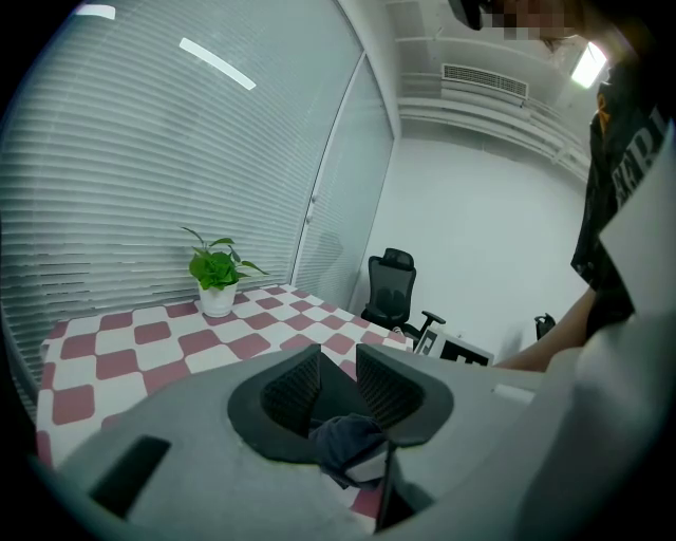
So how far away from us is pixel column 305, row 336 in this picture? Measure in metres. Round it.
0.40 metres
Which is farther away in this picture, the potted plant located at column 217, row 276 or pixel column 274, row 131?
pixel column 274, row 131
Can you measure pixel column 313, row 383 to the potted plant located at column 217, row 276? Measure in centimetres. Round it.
36 centimetres
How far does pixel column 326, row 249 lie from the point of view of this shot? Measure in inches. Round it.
41 inches
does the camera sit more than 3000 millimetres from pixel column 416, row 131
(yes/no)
no
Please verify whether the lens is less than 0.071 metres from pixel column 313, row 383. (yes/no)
no
